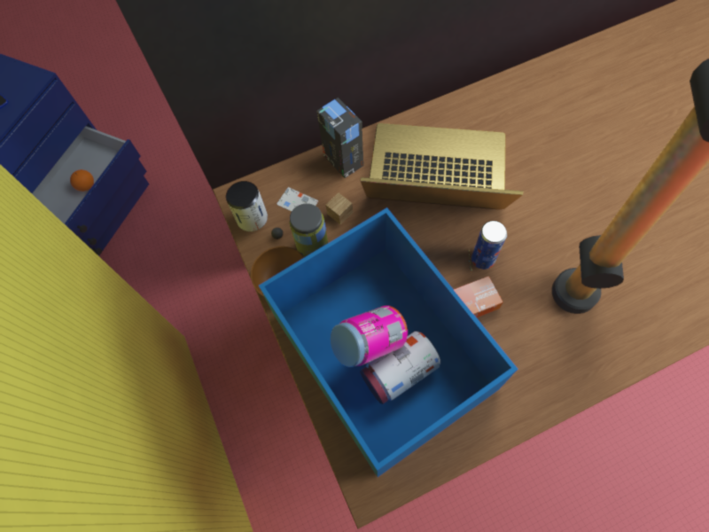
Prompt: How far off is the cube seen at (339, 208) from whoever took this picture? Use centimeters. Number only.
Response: 125.6

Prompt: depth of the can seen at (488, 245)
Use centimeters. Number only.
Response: 111.7

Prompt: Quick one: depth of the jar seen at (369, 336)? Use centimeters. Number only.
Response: 97.9

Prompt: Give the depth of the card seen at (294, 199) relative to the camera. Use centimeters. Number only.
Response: 132.2

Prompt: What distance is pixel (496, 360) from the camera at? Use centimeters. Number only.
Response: 100.5

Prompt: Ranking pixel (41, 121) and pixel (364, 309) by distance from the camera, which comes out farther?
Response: pixel (41, 121)

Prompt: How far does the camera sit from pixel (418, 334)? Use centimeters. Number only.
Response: 108.6

